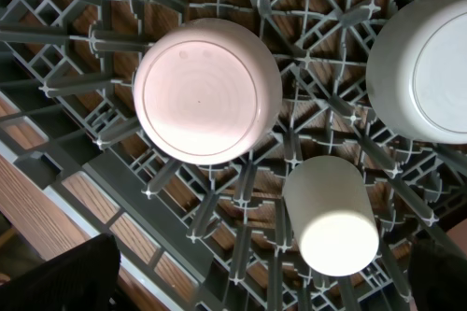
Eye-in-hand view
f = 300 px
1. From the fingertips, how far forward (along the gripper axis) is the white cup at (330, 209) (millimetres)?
98 mm
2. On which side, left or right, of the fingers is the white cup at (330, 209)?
right
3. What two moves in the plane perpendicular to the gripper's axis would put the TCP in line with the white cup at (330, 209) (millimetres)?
46 mm right / 62 mm down
